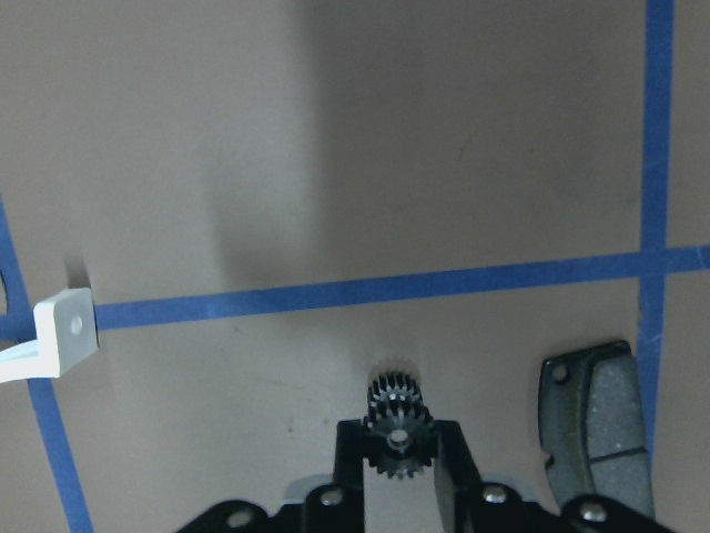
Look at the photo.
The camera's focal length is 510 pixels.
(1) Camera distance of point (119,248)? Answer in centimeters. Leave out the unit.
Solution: 18.9
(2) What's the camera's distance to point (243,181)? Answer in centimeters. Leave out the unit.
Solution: 18.5
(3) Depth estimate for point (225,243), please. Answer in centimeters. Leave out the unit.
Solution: 19.0
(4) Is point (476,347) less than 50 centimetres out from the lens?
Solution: yes
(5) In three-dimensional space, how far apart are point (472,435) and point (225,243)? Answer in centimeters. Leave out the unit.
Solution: 12.7
